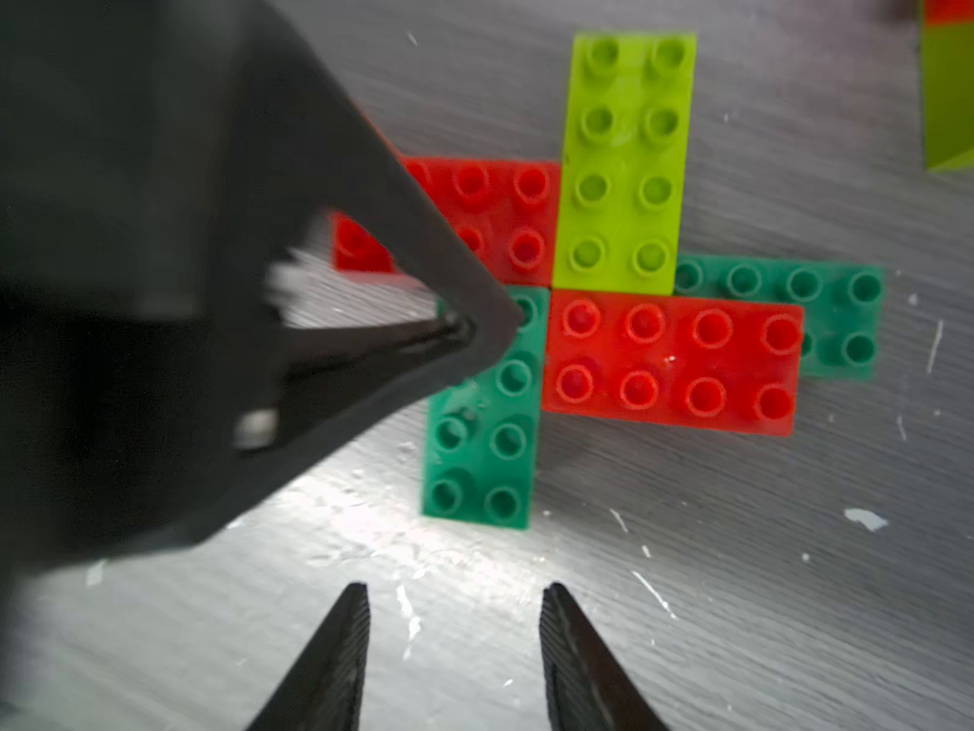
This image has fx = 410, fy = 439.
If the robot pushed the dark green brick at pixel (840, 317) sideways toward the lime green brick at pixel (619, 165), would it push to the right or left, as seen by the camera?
Left.
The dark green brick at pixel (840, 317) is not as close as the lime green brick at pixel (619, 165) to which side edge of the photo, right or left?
Left.
